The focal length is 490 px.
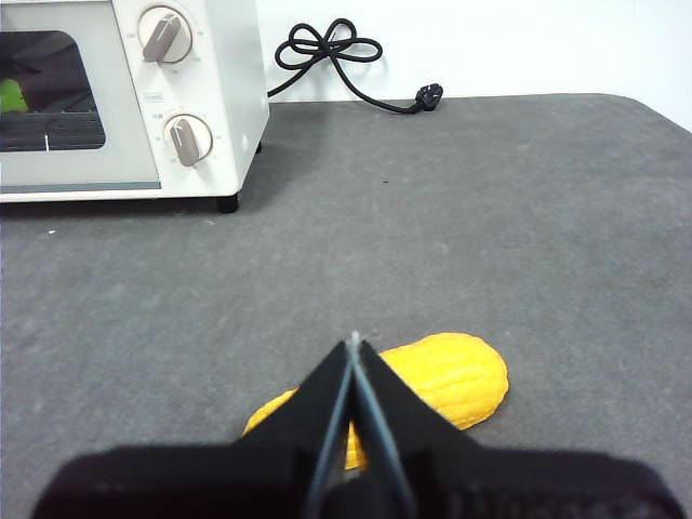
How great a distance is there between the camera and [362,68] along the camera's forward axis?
71.4 centimetres

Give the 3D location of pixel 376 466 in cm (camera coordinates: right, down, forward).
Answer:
(0.4, 3.9, 9.1)

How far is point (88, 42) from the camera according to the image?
0.344 m

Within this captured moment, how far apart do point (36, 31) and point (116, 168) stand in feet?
0.352

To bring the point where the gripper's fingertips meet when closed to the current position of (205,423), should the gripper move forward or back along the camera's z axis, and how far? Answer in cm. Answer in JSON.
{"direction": "forward", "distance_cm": 13.3}

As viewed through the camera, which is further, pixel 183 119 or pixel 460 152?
pixel 460 152

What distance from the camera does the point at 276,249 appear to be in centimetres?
39.3

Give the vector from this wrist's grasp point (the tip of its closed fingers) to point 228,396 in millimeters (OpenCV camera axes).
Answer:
(-71, 47, 147)

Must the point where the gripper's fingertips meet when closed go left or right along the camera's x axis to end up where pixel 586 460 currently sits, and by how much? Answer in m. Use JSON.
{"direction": "right", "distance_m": 0.026}

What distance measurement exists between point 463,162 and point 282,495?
516 mm

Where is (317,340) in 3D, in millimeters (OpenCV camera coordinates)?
(-24, 52, 306)

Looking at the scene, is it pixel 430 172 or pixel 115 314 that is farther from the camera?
pixel 430 172

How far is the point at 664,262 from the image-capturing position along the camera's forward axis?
0.371 meters

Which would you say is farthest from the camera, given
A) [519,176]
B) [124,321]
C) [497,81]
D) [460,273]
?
[497,81]

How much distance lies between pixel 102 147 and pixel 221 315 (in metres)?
0.179

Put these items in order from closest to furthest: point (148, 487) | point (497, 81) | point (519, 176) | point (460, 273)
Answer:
point (148, 487) → point (460, 273) → point (519, 176) → point (497, 81)

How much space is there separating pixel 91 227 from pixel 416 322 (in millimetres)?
294

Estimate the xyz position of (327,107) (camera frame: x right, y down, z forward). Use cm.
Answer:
(-4.0, -21.7, 70.3)

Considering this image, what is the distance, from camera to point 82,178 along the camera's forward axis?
40.3cm

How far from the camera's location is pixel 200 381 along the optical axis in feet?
0.917

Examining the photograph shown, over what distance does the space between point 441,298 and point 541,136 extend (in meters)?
0.351

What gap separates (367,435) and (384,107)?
62.9 centimetres

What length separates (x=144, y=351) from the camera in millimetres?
299

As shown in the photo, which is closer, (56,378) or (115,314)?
(56,378)

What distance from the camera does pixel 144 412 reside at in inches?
10.30

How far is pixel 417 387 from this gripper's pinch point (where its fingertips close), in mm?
106

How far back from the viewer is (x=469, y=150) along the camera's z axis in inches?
22.11
